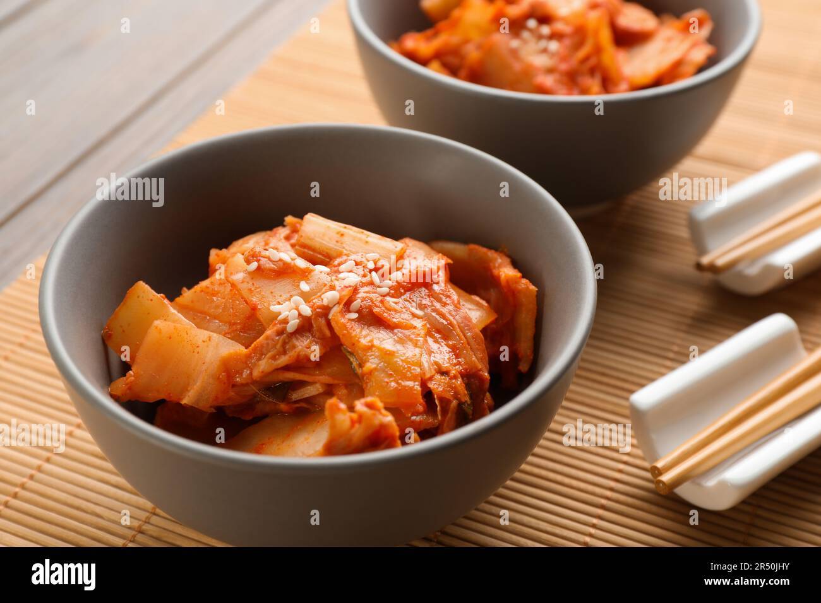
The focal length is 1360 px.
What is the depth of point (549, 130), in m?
0.404
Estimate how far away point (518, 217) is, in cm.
36.3
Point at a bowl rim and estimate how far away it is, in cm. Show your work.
Location: (309, 463)
Opposite edges: (47, 336), (593, 311)
Apparent size = sqrt((593 - 47)^2 + (336 - 311)^2) = 547 px
True size: about 12.3 cm
Depth = focal length * true size / apparent size = 1360 * 12.3 / 547 = 30.6 cm
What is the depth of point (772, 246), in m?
0.420
